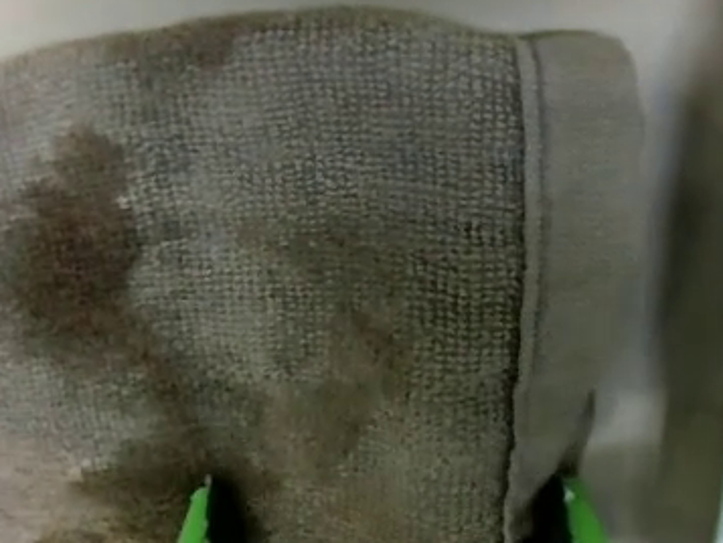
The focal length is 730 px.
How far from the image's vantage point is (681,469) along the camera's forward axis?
153mm

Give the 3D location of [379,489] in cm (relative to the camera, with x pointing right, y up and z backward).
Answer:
(0.3, -4.0, -13.3)

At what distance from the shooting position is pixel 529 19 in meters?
0.127

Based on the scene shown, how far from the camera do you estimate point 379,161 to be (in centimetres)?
12.0

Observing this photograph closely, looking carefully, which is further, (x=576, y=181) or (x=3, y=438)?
(x=3, y=438)

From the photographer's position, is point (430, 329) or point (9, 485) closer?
point (430, 329)

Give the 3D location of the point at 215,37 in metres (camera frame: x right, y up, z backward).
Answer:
(-0.024, 0.039, -0.119)

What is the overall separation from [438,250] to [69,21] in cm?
8.2

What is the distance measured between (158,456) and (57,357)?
0.091 ft

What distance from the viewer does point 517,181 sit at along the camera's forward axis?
4.59 inches

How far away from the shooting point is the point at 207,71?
120 millimetres

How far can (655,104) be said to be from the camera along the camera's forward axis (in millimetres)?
130

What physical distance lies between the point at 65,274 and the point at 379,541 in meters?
0.077

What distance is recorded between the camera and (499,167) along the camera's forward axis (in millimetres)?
116

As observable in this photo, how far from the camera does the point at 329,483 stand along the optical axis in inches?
5.34

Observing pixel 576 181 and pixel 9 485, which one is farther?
pixel 9 485

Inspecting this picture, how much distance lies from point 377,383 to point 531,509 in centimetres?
3.7

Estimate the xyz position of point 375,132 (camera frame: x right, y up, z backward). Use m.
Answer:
(0.002, 0.022, -0.119)

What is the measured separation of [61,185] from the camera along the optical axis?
125 millimetres

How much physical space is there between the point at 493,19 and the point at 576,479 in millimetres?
86

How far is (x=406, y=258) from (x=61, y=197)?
0.062 meters
